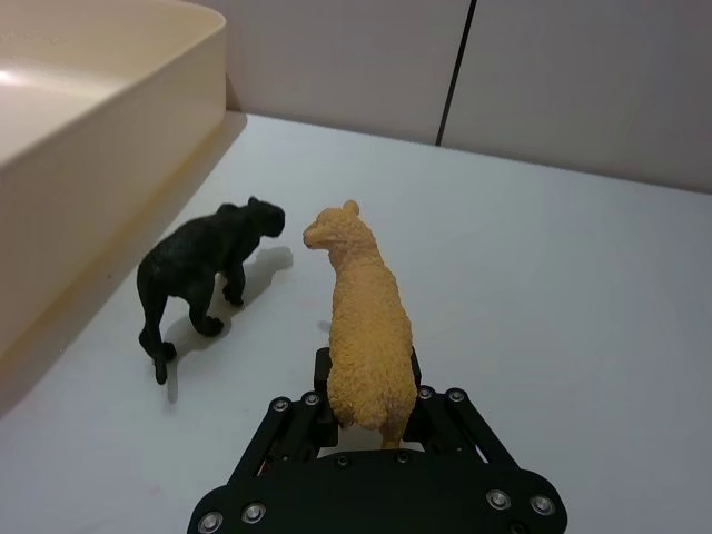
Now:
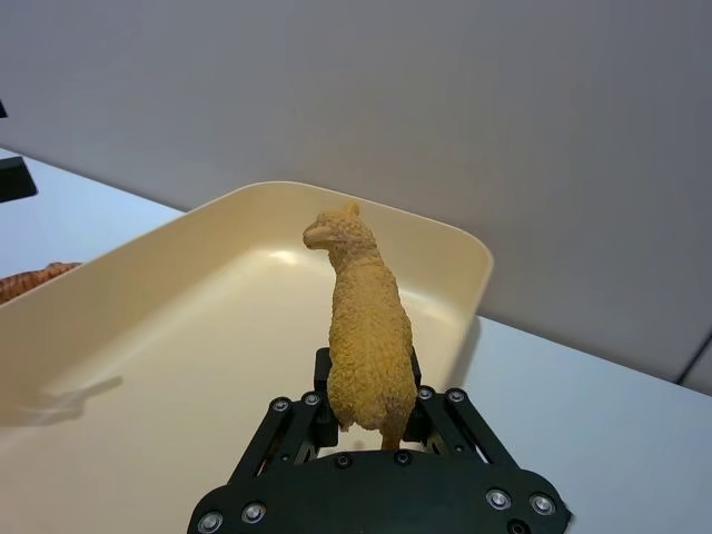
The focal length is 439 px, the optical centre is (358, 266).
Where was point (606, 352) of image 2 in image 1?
[374, 126]
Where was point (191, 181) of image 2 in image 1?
out of view
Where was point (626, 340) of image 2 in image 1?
[388, 109]
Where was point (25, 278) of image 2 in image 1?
out of view
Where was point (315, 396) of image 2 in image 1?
on the gripper
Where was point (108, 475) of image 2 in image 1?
out of view
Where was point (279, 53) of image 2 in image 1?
out of view
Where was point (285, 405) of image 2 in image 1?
on the gripper
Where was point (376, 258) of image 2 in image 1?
moved
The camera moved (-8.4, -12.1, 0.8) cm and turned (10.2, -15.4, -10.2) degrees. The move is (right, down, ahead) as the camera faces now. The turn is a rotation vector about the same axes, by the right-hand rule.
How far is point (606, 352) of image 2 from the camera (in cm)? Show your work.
Same point in image 1: (374, 126)
Lens distortion: small
Without the rotation = (374, 126) rotated by (-10.2, 15.4, 10.2) degrees = (511, 219)
Parallax in y = 219 - 352 = -133 px
Pixels from centre = 219 - 266 = -47 px
Depth = (focal length * move down - pixels from centre * move ahead) / parallax = (439 * (-12.1) - (-47) * 0.8) / (-133) = (-5311.9 - (-37.6)) / (-133) = -5274.3 / (-133) = 39.7 cm
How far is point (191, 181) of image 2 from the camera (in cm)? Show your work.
Same point in image 1: out of view, so can't triangulate
Depth ≈ 50.5 cm
